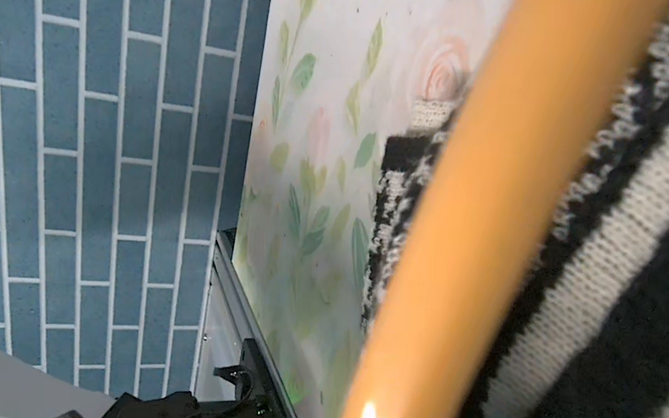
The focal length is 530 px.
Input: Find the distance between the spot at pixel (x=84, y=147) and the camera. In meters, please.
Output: Looks like 0.582 meters.
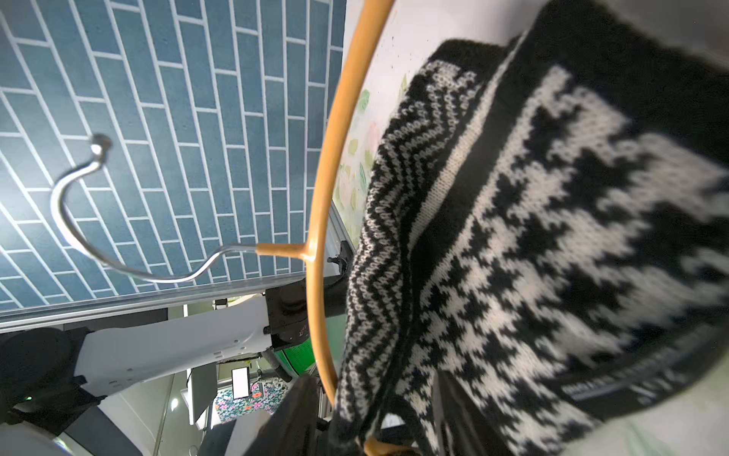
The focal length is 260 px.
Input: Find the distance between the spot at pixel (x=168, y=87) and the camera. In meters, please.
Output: Looks like 0.439 meters.
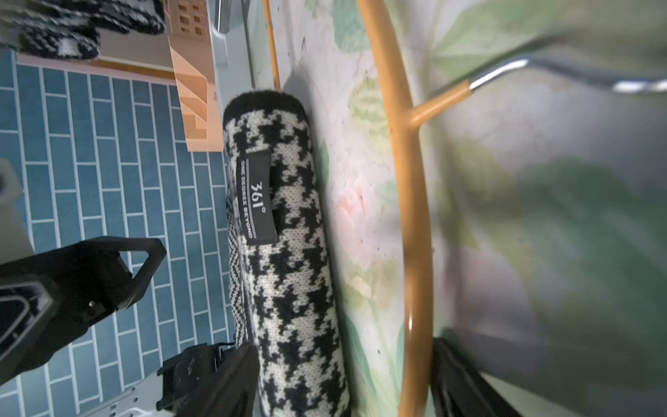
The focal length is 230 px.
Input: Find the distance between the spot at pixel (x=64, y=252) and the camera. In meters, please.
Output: Looks like 0.196 meters.
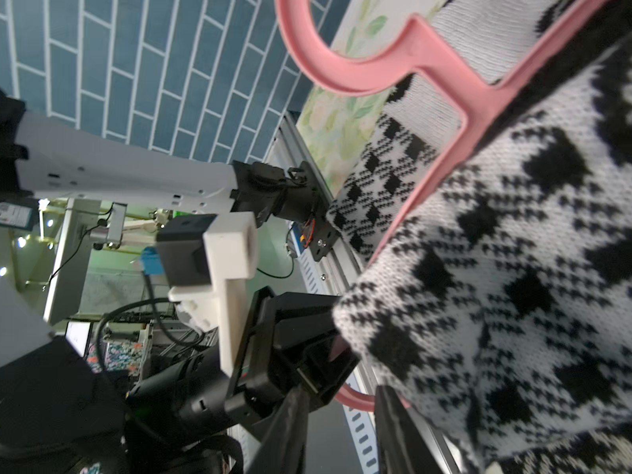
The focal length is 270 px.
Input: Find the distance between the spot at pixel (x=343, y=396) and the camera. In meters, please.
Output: Looks like 0.205 meters.
